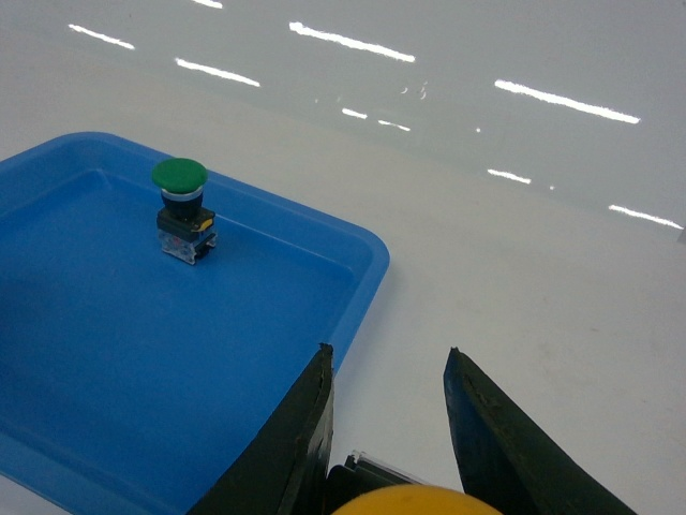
- If the green button at (182, 176) were exchanged with the barely visible yellow-capped button at (405, 499), would the green button at (182, 176) have to travel leftward in the camera's view?
- no
- If this scene were split into depth-ordered layers for compositing, would the layer for the barely visible yellow-capped button at (405, 499) sit above the layer for the green button at (182, 176)?
- yes
- If I crop a thin strip at a time from the left side, which of the green button at (182, 176) or the barely visible yellow-capped button at (405, 499) stays in the picture longer?
- the barely visible yellow-capped button
- Scanning this photo from bottom to top, which do you reach first, the barely visible yellow-capped button at (405, 499) or the green button at (182, 176)?
- the barely visible yellow-capped button
